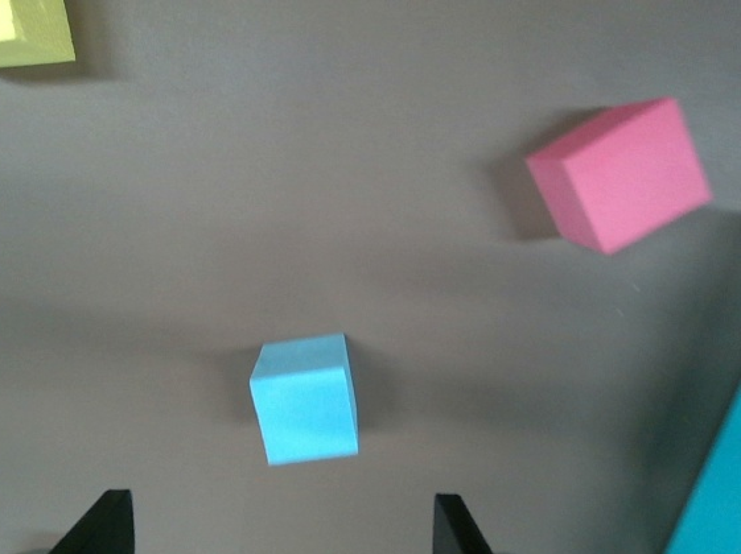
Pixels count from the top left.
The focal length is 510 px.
**Check whether the width of the sky-blue block near (301,383) is under 10 cm. Return a boolean.**
True

